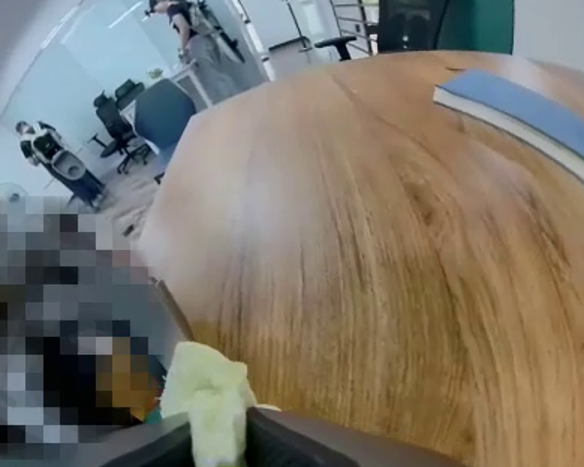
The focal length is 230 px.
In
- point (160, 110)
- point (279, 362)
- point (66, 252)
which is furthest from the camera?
point (160, 110)

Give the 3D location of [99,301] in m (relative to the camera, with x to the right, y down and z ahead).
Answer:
(-0.075, 0.023, 0.066)

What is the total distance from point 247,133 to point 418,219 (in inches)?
9.32

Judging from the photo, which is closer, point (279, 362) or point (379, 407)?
point (379, 407)

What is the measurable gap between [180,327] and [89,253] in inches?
2.03

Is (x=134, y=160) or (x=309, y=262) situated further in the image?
(x=134, y=160)

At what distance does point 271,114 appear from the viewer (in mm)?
321

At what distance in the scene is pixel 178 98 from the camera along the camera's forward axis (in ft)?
4.414

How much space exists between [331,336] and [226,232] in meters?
0.122

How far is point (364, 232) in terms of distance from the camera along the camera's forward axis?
159 millimetres

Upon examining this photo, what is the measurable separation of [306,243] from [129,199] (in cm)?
288.6

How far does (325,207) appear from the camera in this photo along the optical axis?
0.182 m

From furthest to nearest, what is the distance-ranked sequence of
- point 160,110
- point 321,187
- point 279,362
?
point 160,110, point 321,187, point 279,362

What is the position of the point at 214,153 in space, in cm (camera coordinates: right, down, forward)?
(-9.8, -11.2, 29.9)

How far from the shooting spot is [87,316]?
0.062 meters

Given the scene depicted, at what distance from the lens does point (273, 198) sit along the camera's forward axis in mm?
205

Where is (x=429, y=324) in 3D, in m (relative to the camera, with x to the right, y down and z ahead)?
(0.076, 0.043, 0.113)

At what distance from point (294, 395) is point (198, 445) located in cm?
6.1

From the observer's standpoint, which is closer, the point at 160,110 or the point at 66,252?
the point at 66,252

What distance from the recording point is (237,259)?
0.560 ft

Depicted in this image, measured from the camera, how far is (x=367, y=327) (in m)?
0.119

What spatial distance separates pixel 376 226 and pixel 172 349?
14.6cm

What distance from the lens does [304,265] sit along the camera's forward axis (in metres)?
0.153
